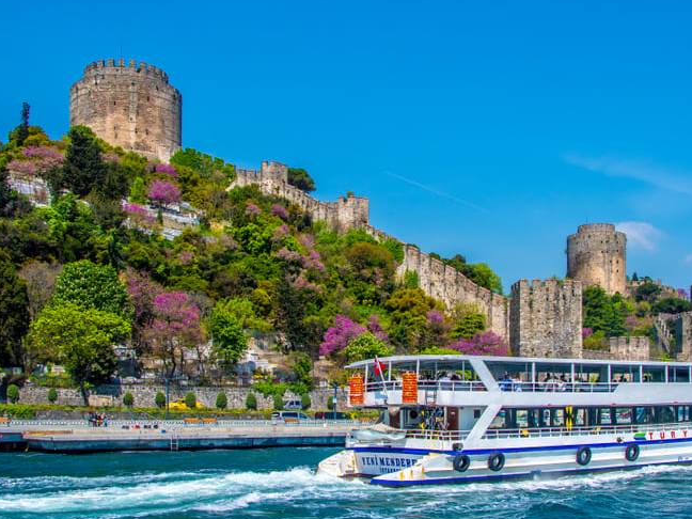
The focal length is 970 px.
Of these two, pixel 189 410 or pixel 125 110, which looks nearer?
pixel 189 410

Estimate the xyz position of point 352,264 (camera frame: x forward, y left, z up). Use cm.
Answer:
(6962, -51, -35)

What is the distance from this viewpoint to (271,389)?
2024 inches

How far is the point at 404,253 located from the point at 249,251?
13057 mm

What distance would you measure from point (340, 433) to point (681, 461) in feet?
53.4

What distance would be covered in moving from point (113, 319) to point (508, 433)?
23.5 metres

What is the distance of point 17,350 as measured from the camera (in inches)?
1932

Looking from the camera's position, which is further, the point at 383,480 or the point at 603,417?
the point at 603,417

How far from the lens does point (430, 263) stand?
71222mm

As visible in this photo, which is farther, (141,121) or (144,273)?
(141,121)

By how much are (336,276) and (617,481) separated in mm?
39200

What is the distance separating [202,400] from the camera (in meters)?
49.7

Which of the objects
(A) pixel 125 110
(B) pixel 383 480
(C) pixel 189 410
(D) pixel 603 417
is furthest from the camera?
(A) pixel 125 110

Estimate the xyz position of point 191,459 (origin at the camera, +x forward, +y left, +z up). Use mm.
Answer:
(35677, 5624, -7314)

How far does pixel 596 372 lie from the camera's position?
33.7m

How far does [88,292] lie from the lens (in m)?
49.3

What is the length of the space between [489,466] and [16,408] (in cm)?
2293

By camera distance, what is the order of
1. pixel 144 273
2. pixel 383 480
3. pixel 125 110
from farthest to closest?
1. pixel 125 110
2. pixel 144 273
3. pixel 383 480

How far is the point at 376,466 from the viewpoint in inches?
1122

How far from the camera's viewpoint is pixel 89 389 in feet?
153

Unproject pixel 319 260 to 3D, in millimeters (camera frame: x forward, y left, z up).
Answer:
(68479, 1828, -42)

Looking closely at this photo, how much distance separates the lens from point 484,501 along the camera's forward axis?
84.4 ft

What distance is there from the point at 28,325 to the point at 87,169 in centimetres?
2008
